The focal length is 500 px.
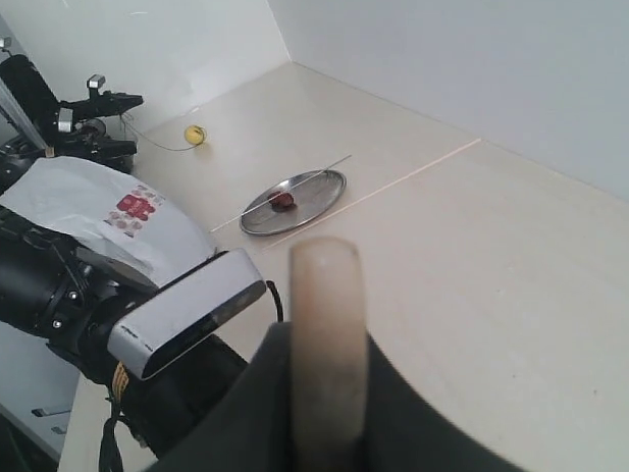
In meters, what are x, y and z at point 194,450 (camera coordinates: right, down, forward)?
(-0.016, 0.029, 0.070)

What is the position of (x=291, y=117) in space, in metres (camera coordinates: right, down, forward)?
(-0.061, -0.310, 1.306)

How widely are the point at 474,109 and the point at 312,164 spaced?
0.337m

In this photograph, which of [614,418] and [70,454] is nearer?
[614,418]

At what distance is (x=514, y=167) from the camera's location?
2.276 ft

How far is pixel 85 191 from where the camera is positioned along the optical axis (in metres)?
0.765

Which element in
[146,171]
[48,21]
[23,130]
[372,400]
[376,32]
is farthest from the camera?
[48,21]

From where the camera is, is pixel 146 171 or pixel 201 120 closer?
pixel 146 171

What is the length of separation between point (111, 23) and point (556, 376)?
1.771m

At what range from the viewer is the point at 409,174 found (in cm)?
79.8

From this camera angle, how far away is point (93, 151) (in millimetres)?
1473

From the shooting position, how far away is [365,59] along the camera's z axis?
1.123 meters

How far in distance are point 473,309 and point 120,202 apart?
54.2 centimetres

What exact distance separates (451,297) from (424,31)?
0.473m

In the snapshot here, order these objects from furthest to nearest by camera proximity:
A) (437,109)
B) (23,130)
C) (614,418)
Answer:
(23,130) > (437,109) > (614,418)

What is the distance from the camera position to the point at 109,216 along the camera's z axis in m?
0.744

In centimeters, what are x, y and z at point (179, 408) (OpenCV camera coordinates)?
(-6.9, 8.8, 26.1)

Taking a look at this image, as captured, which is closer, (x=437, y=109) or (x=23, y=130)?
(x=437, y=109)

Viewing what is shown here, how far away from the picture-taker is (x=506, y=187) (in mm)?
665

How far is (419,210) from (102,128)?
3.910 ft

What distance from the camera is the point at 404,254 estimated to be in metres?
0.636

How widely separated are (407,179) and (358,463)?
728mm

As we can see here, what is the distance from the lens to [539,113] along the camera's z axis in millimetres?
626
